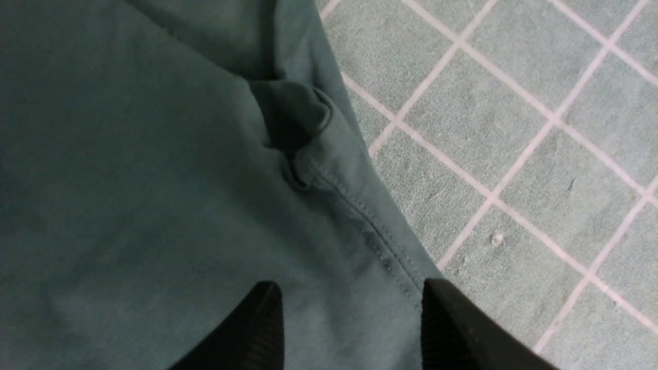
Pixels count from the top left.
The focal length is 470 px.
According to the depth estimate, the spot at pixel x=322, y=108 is 155 millimetres from the camera.
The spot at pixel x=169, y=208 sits 167 millimetres from the camera.
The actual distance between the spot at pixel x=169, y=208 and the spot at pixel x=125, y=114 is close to 38 millimetres.
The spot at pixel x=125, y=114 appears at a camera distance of 168 millimetres.
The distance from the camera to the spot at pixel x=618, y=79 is 188 millimetres.
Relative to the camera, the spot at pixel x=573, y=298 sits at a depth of 181 millimetres.
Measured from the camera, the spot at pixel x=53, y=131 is 166 millimetres away.
